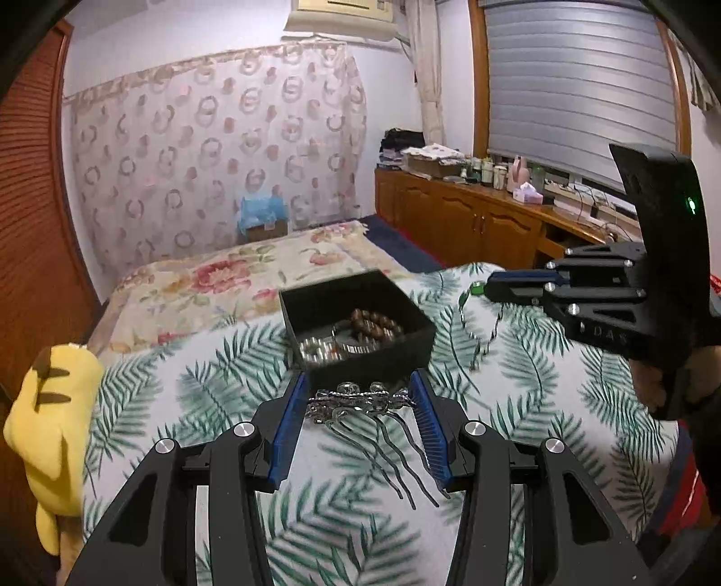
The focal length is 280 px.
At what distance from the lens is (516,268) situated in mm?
1283

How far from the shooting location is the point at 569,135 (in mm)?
1050

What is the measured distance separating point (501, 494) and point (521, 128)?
205.3 cm

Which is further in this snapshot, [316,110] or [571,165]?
[316,110]

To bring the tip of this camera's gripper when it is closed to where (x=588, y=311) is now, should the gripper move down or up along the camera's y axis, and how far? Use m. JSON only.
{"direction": "up", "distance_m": 0.032}

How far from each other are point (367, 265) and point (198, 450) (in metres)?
1.054

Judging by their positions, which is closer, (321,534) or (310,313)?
(321,534)

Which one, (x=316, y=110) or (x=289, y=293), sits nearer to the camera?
(x=289, y=293)

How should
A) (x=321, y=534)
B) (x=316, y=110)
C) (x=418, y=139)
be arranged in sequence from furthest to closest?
(x=418, y=139) → (x=316, y=110) → (x=321, y=534)

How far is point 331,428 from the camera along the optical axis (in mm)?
226

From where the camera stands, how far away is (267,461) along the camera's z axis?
6.8 cm

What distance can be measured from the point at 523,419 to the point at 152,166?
7.267 feet

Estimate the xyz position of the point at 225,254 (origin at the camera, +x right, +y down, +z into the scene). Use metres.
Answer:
(-0.660, -0.259, 1.234)

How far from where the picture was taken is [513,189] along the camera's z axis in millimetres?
1348

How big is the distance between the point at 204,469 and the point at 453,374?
260 millimetres

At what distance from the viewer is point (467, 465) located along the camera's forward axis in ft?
0.213

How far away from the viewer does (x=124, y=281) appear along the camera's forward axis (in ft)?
3.136

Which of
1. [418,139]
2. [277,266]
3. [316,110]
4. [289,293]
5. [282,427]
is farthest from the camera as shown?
[418,139]

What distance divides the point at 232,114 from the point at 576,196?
2254 millimetres

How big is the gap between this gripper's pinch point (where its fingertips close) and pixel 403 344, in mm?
118

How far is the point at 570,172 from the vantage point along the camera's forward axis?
3.846 ft

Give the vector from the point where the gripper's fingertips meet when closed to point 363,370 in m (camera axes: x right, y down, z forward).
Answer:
(0.003, 0.021, 0.109)

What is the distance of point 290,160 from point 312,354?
1980 millimetres

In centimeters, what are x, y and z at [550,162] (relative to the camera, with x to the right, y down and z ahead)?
(119.0, -89.8, 125.4)

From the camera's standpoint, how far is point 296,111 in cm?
162.4

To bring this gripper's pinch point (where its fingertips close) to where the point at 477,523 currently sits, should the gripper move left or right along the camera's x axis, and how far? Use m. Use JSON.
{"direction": "right", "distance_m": 0.026}

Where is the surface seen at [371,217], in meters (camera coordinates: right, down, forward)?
(0.067, -0.510, 1.539)
